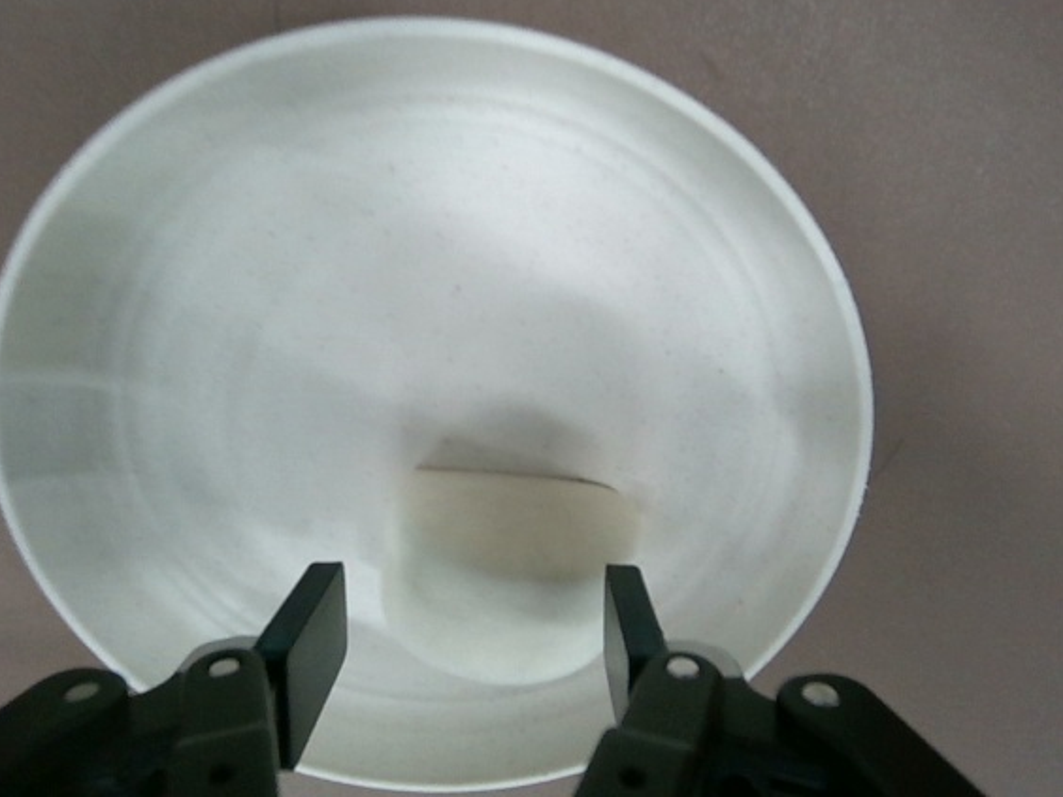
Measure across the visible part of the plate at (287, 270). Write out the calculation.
True size ≈ 18.5 cm
Edges: (43, 196), (815, 604)
Size in pixels = √((815 - 43)² + (604 - 196)²) = 873 px
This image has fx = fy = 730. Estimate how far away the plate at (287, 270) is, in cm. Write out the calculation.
Distance from the camera = focal length · true size / size in pixels = 730 · 18.5 / 873 = 15.5 cm
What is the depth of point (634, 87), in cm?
14.0
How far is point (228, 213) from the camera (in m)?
0.159
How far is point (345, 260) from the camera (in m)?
0.166
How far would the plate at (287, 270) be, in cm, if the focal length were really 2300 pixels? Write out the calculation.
Distance from the camera = focal length · true size / size in pixels = 2300 · 18.5 / 873 = 48.7 cm
